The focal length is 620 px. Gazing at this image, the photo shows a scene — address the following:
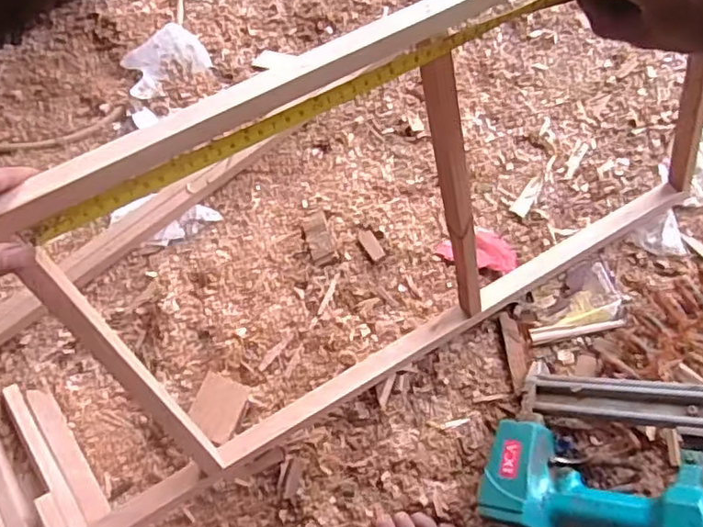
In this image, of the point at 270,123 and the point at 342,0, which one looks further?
the point at 342,0

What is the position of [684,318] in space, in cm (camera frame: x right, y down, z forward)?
(34.1, 5.2, 63.9)

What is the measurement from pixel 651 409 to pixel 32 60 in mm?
882

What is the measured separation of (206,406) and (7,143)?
1.501 feet

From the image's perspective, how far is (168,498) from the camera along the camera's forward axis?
637 mm

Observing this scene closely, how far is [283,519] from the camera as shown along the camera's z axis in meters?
0.66

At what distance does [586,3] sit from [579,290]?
36.5cm

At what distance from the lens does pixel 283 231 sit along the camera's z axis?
0.77 meters

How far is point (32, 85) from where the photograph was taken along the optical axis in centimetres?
85.4

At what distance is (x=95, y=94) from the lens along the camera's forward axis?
0.85 m

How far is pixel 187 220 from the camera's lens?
0.79 m

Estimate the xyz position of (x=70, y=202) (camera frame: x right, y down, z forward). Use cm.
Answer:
(-17.1, -3.9, 38.1)

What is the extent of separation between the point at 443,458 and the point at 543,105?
1.511 ft

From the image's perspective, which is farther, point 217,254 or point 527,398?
point 217,254

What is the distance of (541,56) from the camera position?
2.744 ft

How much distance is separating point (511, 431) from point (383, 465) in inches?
5.23

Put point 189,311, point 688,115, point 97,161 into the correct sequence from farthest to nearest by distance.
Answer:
point 189,311 → point 688,115 → point 97,161

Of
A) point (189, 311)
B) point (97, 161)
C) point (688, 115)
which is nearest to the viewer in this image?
point (97, 161)

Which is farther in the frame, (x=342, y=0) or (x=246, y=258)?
(x=342, y=0)

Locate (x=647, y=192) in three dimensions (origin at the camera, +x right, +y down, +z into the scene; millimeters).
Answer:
(357, -89, 733)

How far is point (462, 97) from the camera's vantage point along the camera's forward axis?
0.82 meters

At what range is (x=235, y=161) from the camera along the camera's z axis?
788 mm

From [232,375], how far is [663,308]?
0.48m
